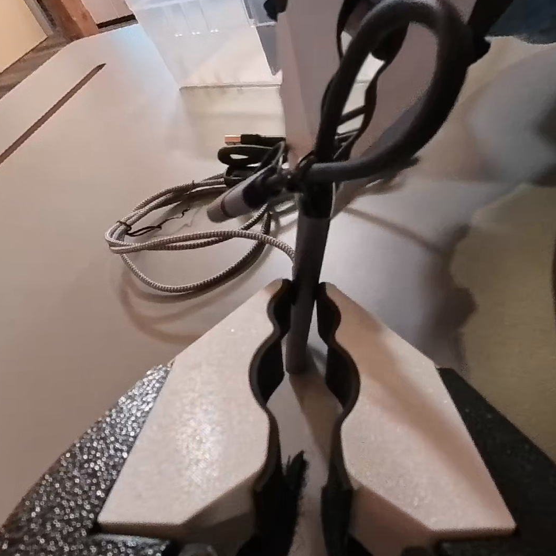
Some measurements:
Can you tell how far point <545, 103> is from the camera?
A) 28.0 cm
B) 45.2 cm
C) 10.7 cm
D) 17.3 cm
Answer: A) 28.0 cm
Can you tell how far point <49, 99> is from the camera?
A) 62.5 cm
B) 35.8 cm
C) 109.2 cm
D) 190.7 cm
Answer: A) 62.5 cm
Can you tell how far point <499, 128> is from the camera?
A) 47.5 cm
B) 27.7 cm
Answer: B) 27.7 cm
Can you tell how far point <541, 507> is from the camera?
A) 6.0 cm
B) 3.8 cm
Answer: A) 6.0 cm
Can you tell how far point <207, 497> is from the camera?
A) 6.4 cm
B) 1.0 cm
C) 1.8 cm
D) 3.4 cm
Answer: A) 6.4 cm
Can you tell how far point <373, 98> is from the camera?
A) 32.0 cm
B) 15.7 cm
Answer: B) 15.7 cm
